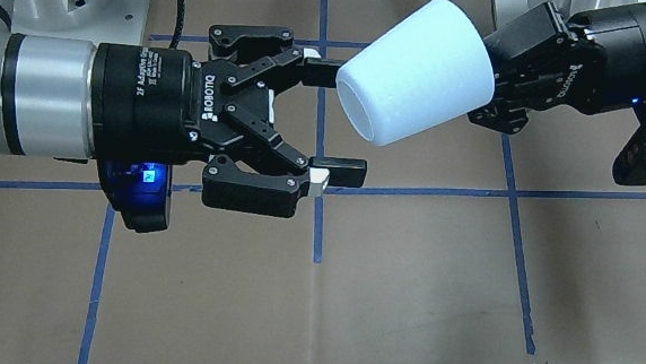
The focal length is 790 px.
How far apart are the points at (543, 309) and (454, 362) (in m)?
0.126
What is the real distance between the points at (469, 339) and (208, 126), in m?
0.465
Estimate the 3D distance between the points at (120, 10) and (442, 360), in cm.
66.2
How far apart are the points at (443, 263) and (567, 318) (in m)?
0.156
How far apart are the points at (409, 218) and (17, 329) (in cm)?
45.9
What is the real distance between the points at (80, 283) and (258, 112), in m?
0.480
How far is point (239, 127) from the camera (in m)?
0.502
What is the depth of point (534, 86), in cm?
56.8
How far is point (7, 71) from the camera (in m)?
0.465
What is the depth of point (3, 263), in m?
0.901
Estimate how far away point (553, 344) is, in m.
0.881
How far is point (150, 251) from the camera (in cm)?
91.4
